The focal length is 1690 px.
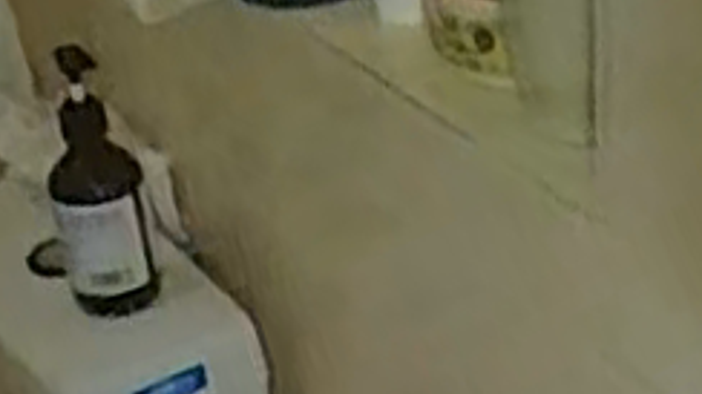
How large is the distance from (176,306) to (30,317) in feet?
0.452

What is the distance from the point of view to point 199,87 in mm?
1150

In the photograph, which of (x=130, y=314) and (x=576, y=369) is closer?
(x=576, y=369)

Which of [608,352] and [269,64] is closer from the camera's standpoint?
[608,352]

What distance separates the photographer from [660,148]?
76.5 centimetres

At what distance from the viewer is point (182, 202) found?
126.0 centimetres

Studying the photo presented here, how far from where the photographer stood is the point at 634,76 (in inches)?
30.12

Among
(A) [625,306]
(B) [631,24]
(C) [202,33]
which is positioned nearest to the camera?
(B) [631,24]

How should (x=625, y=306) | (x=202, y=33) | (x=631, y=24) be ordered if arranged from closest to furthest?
(x=631, y=24) → (x=625, y=306) → (x=202, y=33)

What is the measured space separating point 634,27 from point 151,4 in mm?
395

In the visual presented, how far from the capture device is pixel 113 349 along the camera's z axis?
1.117m

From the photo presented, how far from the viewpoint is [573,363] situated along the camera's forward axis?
89.0 cm

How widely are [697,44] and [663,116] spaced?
0.172 feet

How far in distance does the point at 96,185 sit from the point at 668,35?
0.502 m

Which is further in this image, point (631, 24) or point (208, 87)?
point (208, 87)

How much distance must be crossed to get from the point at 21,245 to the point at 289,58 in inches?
9.81

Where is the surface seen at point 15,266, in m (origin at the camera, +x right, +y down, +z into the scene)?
(-0.235, 0.049, 1.203)

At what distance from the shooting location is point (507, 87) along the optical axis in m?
0.879

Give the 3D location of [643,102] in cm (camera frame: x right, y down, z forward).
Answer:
(13.4, -4.4, 77.1)

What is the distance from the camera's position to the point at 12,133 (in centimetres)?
128.2

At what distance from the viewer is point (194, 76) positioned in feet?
3.730

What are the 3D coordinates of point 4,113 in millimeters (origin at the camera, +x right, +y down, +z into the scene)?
(-255, -61, 1264)

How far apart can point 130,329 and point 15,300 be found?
121 mm
